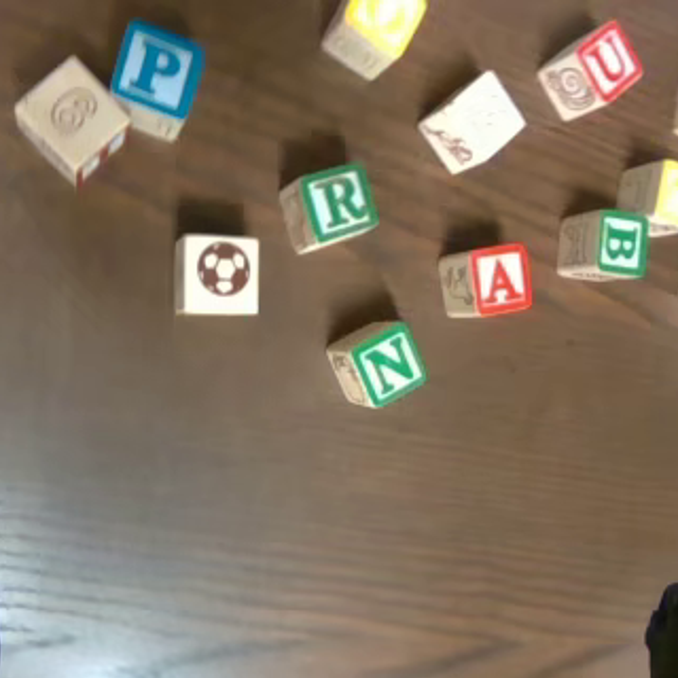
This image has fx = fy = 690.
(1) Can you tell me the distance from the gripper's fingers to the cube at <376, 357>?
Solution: It measures 21.0 cm.
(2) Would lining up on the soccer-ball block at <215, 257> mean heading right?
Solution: no
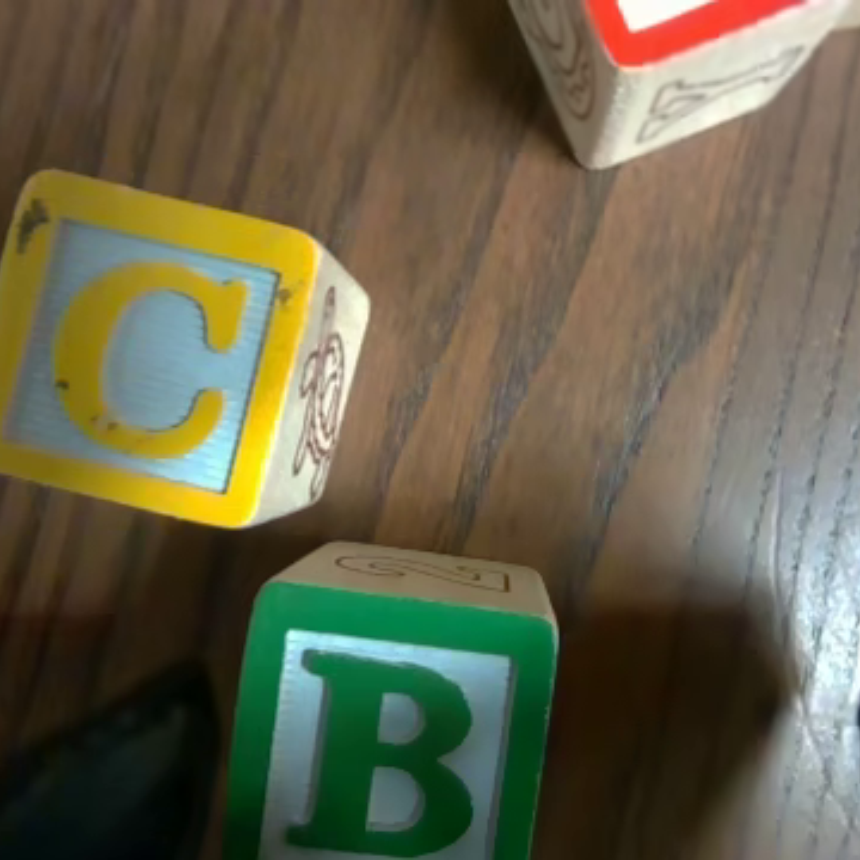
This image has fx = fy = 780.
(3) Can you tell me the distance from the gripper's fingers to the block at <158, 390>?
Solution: It measures 5.5 cm.
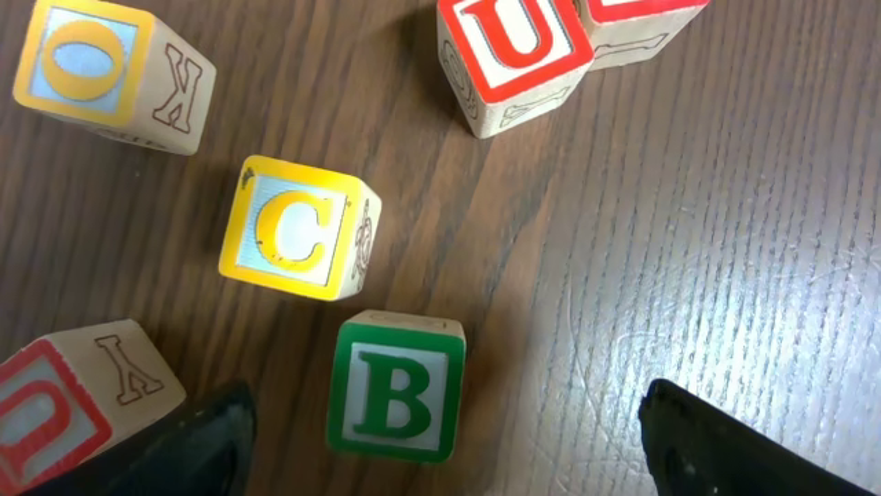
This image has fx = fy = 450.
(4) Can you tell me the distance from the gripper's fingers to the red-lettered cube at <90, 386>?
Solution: It measures 8.5 cm.
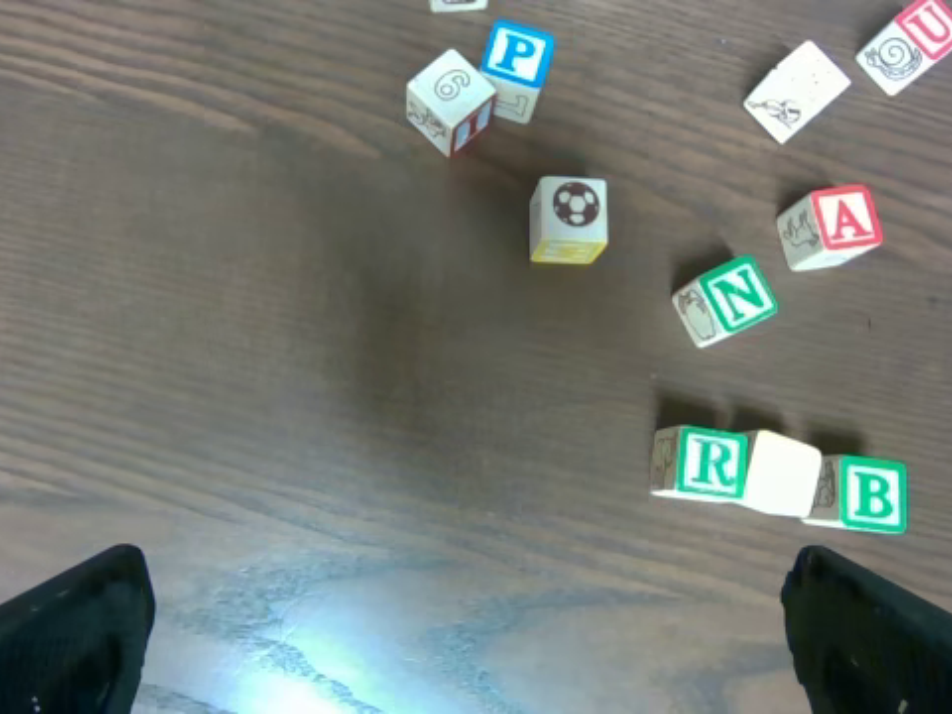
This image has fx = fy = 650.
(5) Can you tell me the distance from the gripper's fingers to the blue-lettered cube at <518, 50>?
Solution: It measures 26.9 cm.
